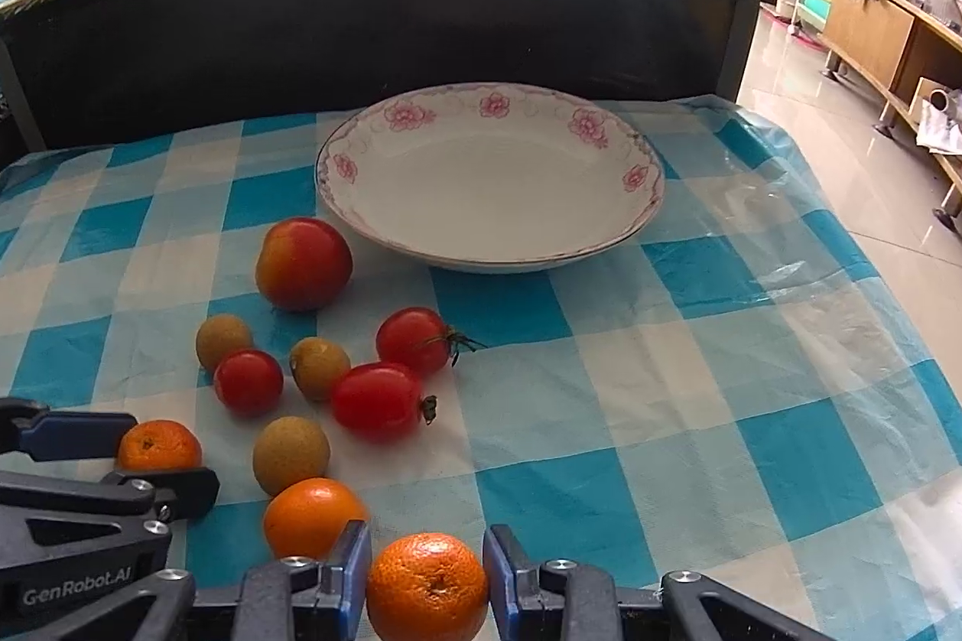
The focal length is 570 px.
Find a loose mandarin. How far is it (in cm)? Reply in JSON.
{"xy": [311, 517], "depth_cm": 16.8}
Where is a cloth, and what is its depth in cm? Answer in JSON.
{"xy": [762, 408], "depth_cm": 20.8}
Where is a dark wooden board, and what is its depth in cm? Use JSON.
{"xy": [342, 10], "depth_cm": 31.1}
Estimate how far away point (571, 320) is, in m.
0.24
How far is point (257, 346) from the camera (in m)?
0.24
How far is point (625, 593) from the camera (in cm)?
9.4
